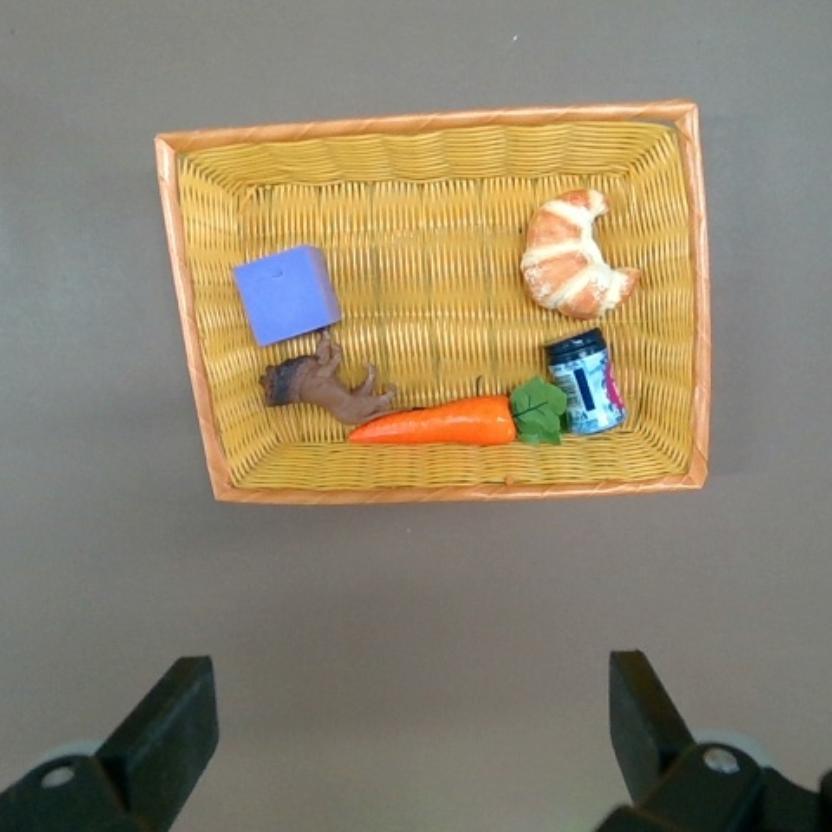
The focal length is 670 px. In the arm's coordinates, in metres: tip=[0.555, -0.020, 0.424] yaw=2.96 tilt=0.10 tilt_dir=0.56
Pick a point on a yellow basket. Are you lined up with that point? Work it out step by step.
Yellow basket: pixel (415, 203)
Spot straight below the gripper: (478, 403)
Error right in the picture ≈ -0.052 m
Error up in the picture ≈ 0.160 m
Picture right, in the arm's axes = (cos(yaw), sin(yaw)) = (cos(2.96), sin(2.96)) = (-0.984, 0.181)
Picture up, in the arm's axes = (-sin(yaw), cos(yaw)) = (-0.181, -0.984)
Move = error right × picture right + error up × picture up = -0.052 × (-0.984, 0.181) + 0.160 × (-0.181, -0.984) = (0.022, -0.167) m
Goal = tip + move = (0.555, -0.020) + (0.022, -0.167) = (0.577, -0.187) m
Length of the move = √(0.022² + (-0.167)²) = 0.168 m
Lined up (within 0.02 m)? 0.168 ≥ 0.02, so no
